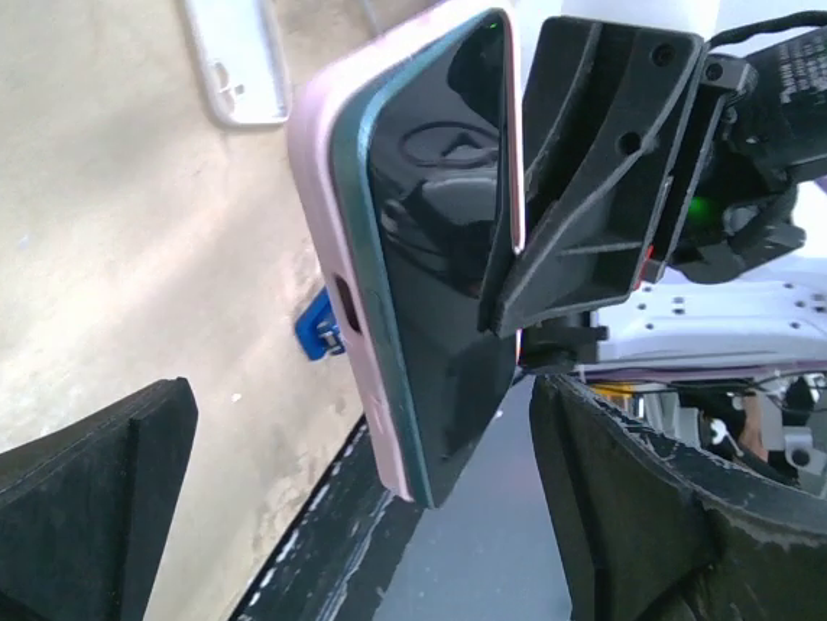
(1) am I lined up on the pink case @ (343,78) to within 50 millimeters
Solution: no
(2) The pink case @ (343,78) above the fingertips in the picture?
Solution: yes
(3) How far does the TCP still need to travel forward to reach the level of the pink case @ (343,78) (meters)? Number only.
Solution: 0.023
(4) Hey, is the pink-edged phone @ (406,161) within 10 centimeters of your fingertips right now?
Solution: yes
